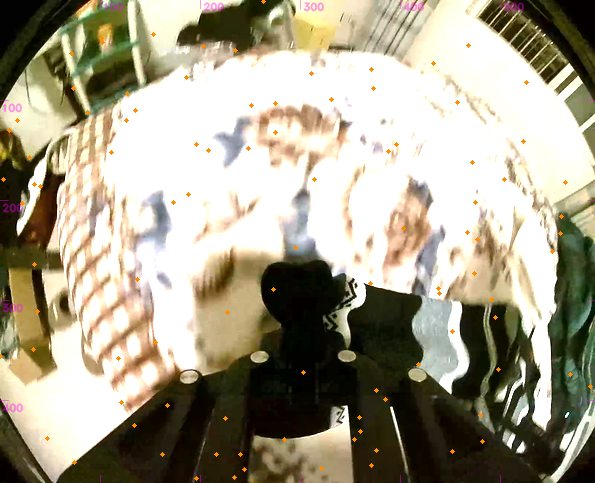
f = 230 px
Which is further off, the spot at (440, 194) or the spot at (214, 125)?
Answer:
The spot at (440, 194) is farther.
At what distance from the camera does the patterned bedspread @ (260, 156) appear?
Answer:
The patterned bedspread @ (260, 156) sits about 23.9 centimeters away.
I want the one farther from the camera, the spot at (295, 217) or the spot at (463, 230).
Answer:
My answer is the spot at (463, 230).
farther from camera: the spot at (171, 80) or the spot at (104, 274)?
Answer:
My answer is the spot at (171, 80).
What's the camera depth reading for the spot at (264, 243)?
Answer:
Roughly 21.1 centimeters from the viewpoint.
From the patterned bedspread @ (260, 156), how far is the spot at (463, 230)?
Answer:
Estimated: 31.9 centimeters.
